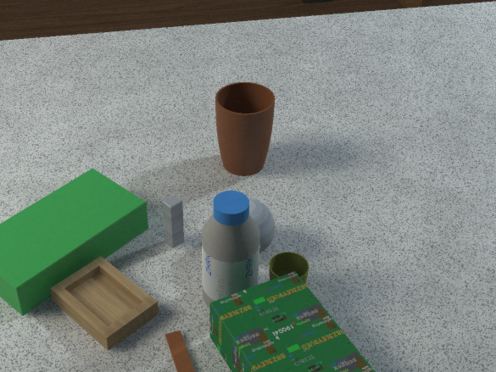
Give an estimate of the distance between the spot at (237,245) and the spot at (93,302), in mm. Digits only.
148

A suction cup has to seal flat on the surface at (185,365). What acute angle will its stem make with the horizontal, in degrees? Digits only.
90

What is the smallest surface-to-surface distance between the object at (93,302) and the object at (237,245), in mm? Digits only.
43

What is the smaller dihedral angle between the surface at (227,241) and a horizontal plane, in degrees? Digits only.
61

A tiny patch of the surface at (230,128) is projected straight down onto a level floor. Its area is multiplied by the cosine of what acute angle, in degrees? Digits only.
88

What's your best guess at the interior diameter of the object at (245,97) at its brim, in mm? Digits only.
58

